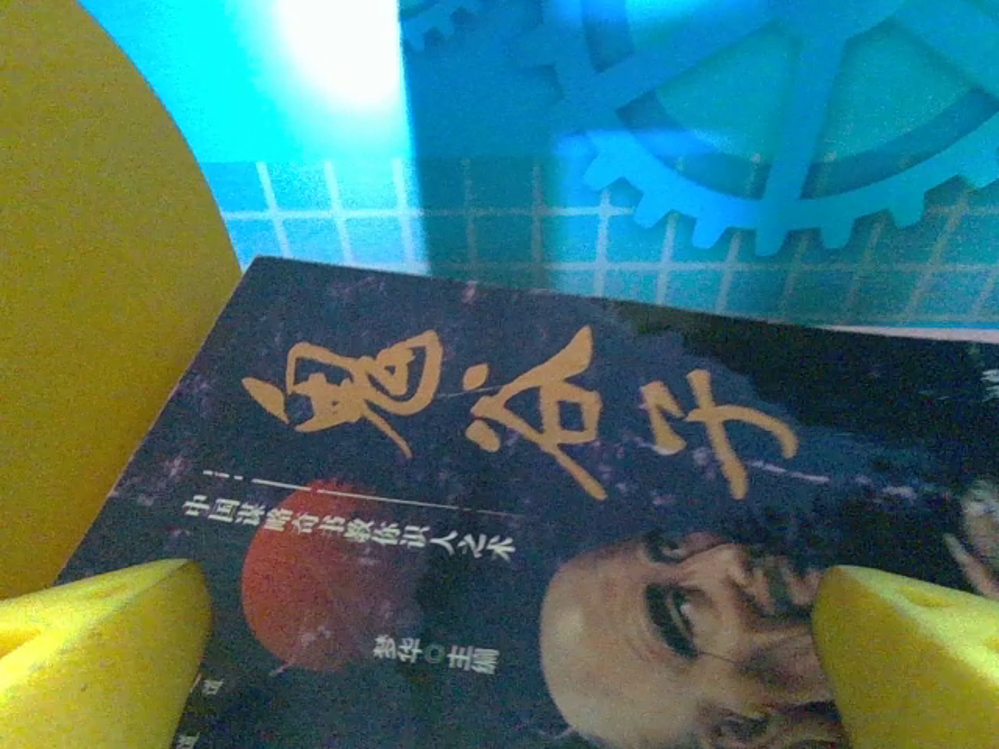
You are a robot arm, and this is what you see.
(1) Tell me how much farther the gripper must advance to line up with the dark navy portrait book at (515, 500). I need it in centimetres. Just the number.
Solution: 3.7
